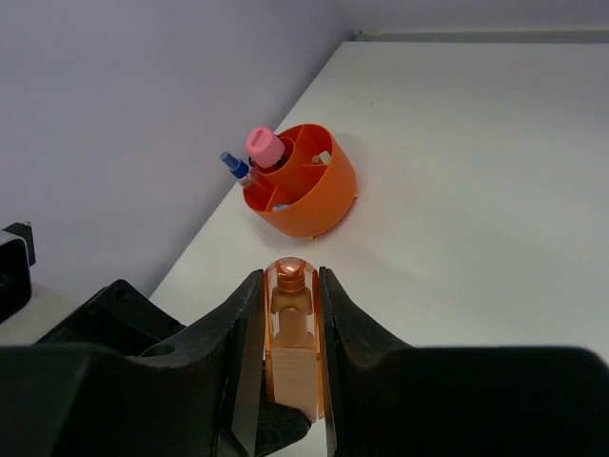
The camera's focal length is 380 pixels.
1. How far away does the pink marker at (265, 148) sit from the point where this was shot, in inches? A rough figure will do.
18 in.
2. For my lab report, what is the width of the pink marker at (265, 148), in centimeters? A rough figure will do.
6 cm.
